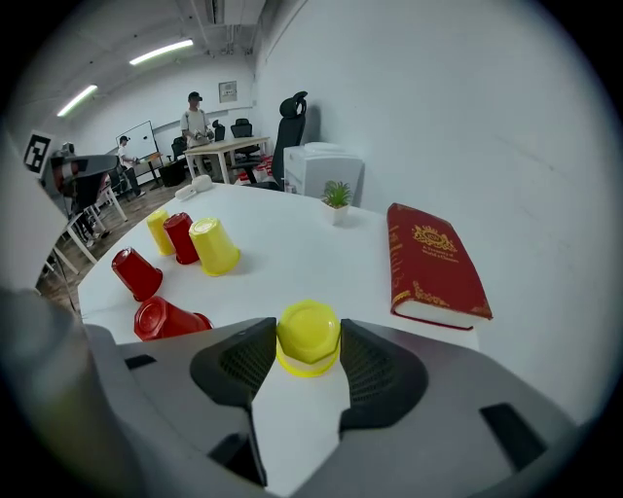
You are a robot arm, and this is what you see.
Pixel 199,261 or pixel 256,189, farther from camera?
Pixel 256,189 is the farther one.
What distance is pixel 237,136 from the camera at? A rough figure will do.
I'd say 275 cm.
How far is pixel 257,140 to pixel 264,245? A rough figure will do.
~231 cm
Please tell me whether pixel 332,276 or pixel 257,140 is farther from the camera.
Pixel 257,140 is deeper.
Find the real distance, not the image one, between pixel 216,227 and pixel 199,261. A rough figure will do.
About 10 cm.
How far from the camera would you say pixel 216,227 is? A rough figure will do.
Estimated at 19 cm.
